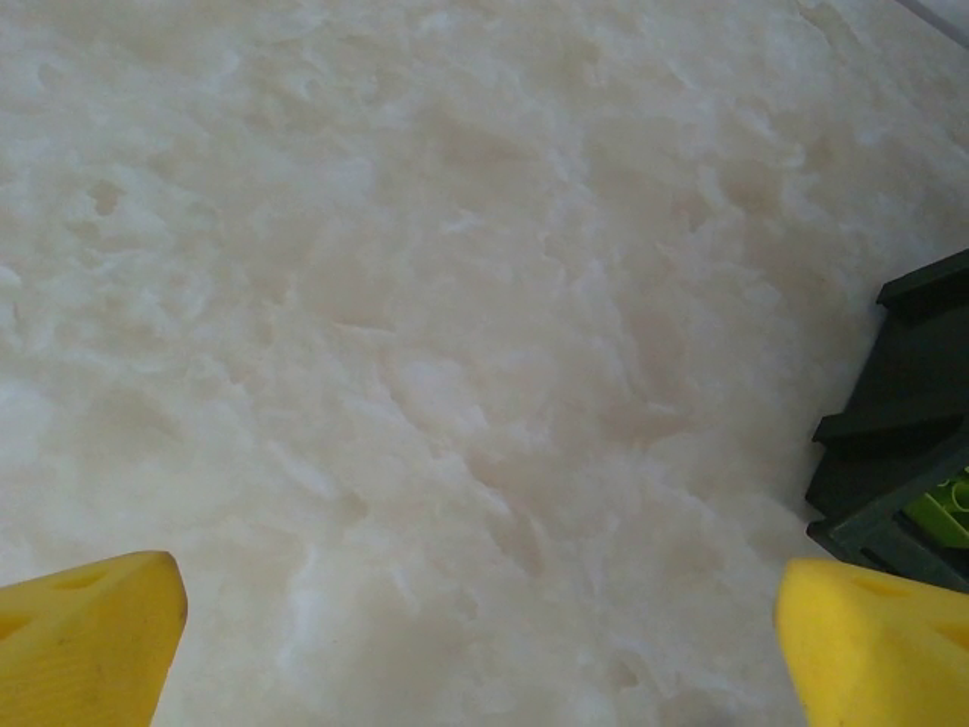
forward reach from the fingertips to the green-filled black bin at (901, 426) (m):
0.126
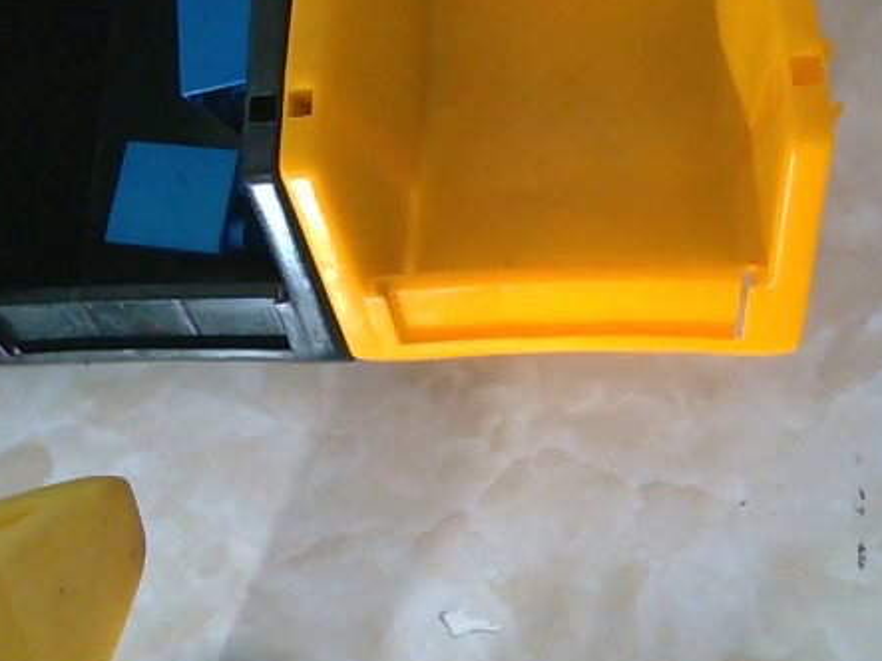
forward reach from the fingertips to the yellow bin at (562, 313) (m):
0.104
